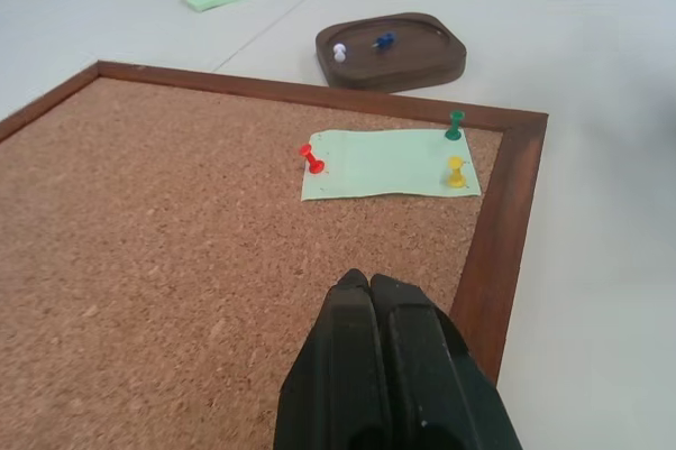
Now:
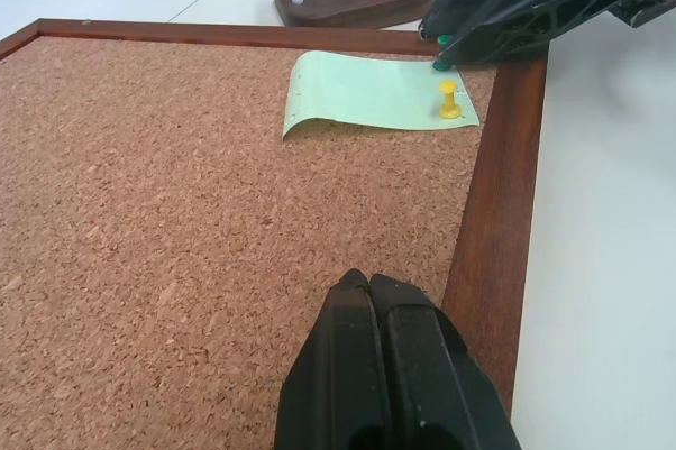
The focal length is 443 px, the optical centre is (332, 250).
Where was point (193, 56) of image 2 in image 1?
[236, 108]
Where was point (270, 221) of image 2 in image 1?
[301, 272]
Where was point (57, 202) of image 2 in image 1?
[123, 241]
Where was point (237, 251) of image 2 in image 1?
[274, 297]
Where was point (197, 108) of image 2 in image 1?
[239, 160]
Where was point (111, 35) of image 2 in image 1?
[163, 82]
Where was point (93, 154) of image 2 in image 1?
[151, 198]
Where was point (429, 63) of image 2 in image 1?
[442, 132]
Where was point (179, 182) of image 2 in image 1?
[225, 230]
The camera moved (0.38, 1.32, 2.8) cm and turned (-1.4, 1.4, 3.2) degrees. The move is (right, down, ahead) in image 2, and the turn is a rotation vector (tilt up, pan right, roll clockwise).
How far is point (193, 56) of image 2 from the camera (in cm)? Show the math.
In image 1: (236, 108)
Lens distortion: small
With the camera's turn undone = (236, 108) rotated by (1.4, -1.4, -3.2) degrees = (216, 101)
Shift in y = 101 − 56 = 45 px
Pixels from centre = 101 − 250 = -149 px
Depth = (focal length × move down − pixels from centre × move ahead) / shift = (443 × 1.32 − (-149) × 2.8) / 45 = (584.76 − (-417.2)) / 45 = 1001.96 / 45 = 22.3 cm
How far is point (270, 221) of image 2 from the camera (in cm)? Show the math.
In image 1: (301, 272)
Lens distortion: small
With the camera's turn undone = (301, 272) rotated by (1.4, -1.4, -3.2) degrees = (291, 263)
Shift in y = 263 − 221 = 42 px
Pixels from centre = 263 − 250 = 13 px
Depth = (focal length × move down − pixels from centre × move ahead) / shift = (443 × 1.32 − 13 × 2.8) / 42 = (584.76 − 36.4) / 42 = 548.36 / 42 = 13.1 cm
